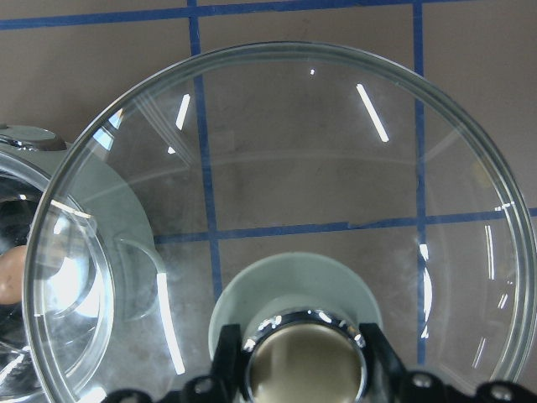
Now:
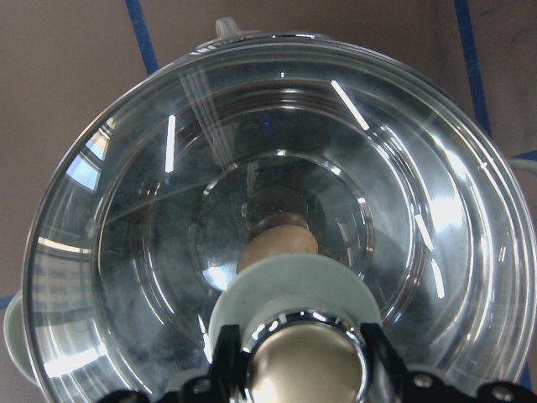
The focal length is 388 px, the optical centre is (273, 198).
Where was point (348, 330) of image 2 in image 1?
moved
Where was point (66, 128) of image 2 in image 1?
out of view
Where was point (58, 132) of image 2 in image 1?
out of view
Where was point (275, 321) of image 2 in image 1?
moved
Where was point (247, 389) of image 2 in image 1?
moved
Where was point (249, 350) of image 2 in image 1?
moved
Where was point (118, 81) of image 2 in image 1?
out of view
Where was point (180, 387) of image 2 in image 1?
on the gripper
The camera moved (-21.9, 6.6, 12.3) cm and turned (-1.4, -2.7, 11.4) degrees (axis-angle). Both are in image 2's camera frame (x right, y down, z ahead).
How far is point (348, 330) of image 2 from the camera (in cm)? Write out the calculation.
Same point in image 1: it moved, so can't triangulate
Estimated depth ≈ 13.3 cm
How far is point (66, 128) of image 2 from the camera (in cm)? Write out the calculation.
Same point in image 1: out of view, so can't triangulate
Estimated depth ≈ 30.5 cm
